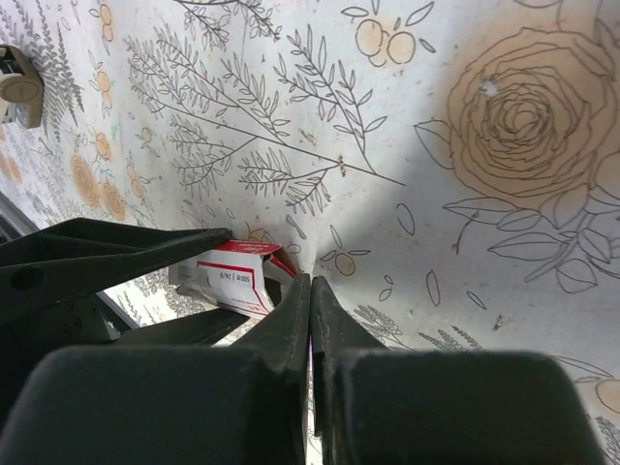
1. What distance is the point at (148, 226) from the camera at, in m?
~0.238 metres
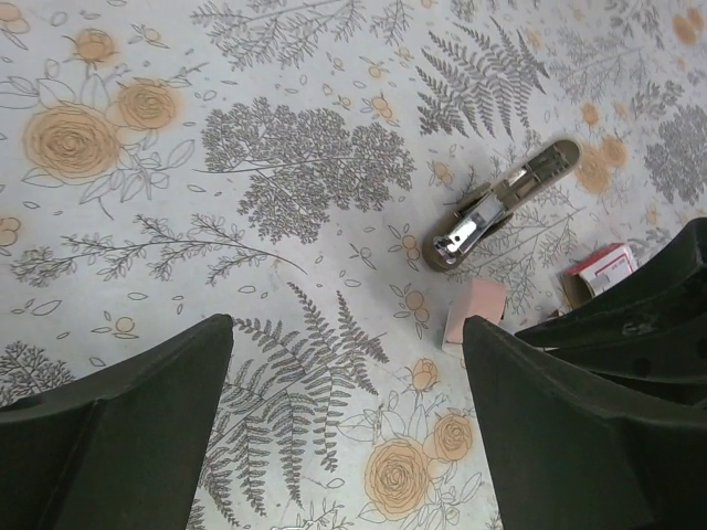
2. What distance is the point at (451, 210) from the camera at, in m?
~0.286 metres
